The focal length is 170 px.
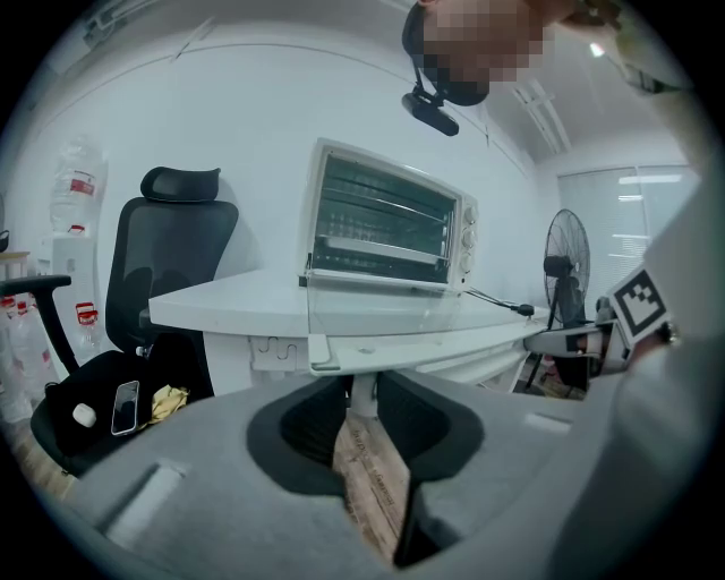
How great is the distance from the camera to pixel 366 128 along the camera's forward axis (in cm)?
70.1

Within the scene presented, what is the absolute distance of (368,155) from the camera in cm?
27.4

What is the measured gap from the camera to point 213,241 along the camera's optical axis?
18.73 inches

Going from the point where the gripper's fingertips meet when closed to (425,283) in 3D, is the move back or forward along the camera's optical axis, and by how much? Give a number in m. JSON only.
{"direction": "forward", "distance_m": 0.257}

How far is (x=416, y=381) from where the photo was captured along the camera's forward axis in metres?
0.082

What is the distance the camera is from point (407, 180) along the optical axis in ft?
1.059

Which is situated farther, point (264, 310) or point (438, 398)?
point (264, 310)

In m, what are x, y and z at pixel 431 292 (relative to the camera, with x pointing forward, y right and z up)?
(0.377, 0.159, -0.015)

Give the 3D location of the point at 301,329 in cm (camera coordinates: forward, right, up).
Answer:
(14.6, -5.3, -3.8)

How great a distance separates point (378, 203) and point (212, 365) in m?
0.383

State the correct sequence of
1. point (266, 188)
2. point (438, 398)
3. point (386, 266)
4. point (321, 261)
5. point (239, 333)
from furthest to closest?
point (266, 188) → point (386, 266) → point (321, 261) → point (239, 333) → point (438, 398)

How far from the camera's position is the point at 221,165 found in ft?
1.697

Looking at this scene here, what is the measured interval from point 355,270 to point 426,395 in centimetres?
27.0

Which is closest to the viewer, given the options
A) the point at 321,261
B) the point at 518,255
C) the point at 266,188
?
the point at 321,261

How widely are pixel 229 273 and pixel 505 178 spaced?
2172 millimetres

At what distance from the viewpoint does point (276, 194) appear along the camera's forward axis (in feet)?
2.050

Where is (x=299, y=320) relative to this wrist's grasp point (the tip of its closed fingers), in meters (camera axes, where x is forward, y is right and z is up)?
(0.033, -0.062, 0.024)

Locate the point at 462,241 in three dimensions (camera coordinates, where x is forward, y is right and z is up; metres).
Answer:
(0.373, 0.244, 0.108)

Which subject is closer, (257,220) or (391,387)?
(391,387)

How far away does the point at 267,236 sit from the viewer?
0.638 m

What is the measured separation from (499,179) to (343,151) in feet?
5.376

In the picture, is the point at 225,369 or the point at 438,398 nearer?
the point at 438,398

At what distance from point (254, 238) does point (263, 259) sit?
0.097 m

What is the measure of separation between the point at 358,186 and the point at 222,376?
389 mm

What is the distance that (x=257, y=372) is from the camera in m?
0.154

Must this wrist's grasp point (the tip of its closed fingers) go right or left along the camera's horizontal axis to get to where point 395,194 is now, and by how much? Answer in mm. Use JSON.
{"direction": "right", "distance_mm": 68}

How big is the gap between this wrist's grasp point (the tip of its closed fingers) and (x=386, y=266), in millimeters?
268
